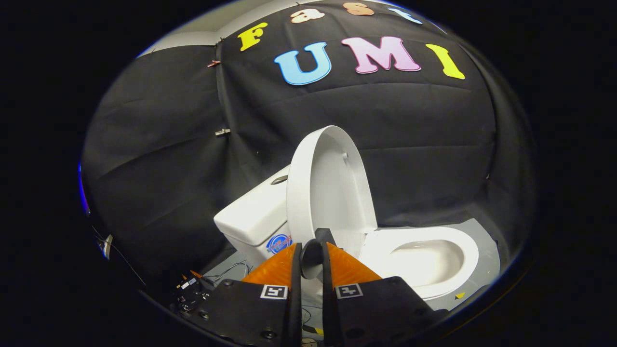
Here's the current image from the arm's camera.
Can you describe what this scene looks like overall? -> A white toilet with its lid raised stands in front of a black fabric backdrop, seen through a round fisheye view. Colorful cut-out letters are fixed along the upper part of the backdrop. A gripper with orange parts and black-and-white square markers reaches in from the bottom.
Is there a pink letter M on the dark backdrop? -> Yes, there is.
Please give distance of the point at [310, 82] from the tank at pixel [258, 217]. Give it in centimeters. Answer in JSON. -> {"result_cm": 82.0}
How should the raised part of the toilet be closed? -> Hold it by its outer edge and lower it slowly so it doesn't slam onto the bowl.
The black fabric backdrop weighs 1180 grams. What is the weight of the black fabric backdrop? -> 1180 grams
farther from camera: the tank at pixel [258, 217] than the point at [330, 281]? Answer in JSON. -> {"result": true}
closest to cam between the point at [258, 260] and the point at [277, 131]? Answer in JSON. -> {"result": "point at [258, 260]"}
Compare the depth of the point at [271, 272] and the point at [310, 82]. Which is farther? Answer in JSON. -> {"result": "point at [310, 82]"}
